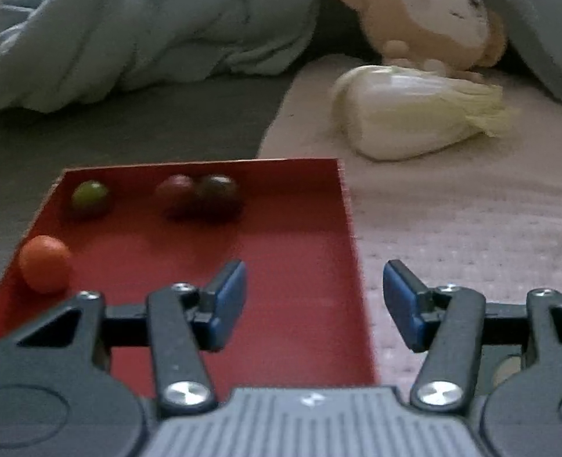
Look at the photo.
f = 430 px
Query: Locate a red tray with one point. Don't guess: give "absent" if it isn't shown.
Result: (285, 248)
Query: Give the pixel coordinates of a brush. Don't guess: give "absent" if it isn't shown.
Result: absent
Query: Is the spot at (489, 321) nearer to the point the photo was taken from than the spot at (360, 315)? (yes/no)
Result: Yes.
